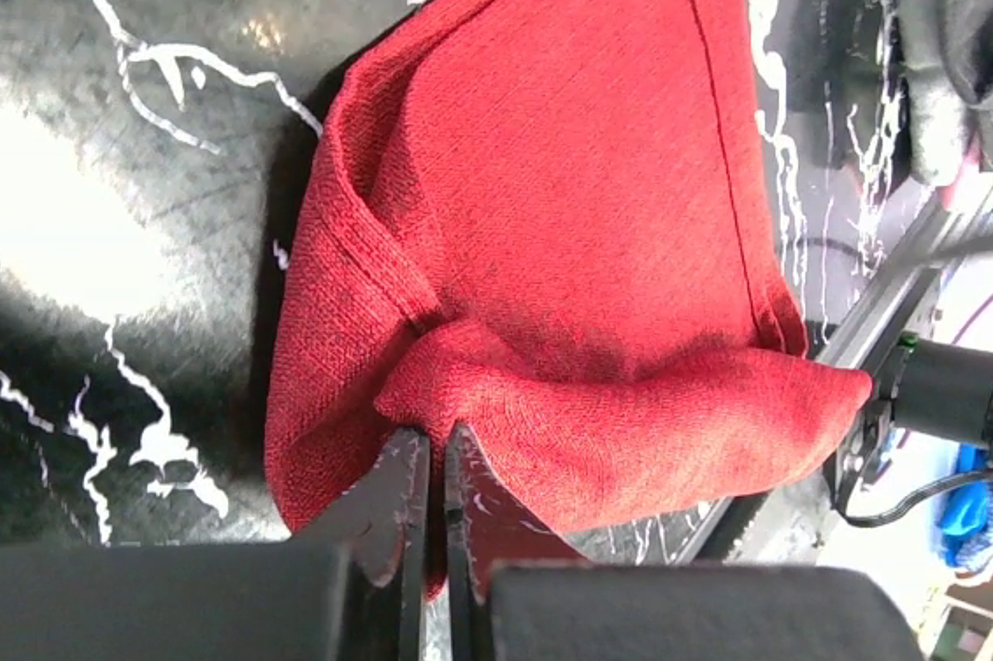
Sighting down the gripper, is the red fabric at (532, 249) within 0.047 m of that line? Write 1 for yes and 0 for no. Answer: 1
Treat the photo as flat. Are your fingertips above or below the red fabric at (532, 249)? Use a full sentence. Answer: In the photo, the fingertips are below the red fabric at (532, 249).
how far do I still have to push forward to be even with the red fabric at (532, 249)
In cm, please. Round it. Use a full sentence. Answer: The along-axis distance from the fingertips to the red fabric at (532, 249) works out to 6 cm.
